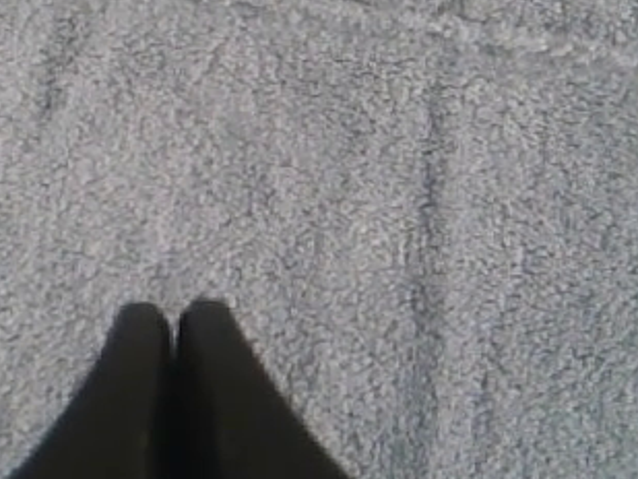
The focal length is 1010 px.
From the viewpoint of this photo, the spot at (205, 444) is 89 millimetres away.
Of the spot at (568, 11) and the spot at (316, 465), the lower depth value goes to the spot at (316, 465).
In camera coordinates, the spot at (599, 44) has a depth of 221 millimetres.
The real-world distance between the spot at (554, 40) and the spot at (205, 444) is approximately 156 millimetres.
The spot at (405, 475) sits 201 millimetres from the camera.
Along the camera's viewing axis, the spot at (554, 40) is 220 millimetres out.
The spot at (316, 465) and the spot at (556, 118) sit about 148 millimetres from each other.
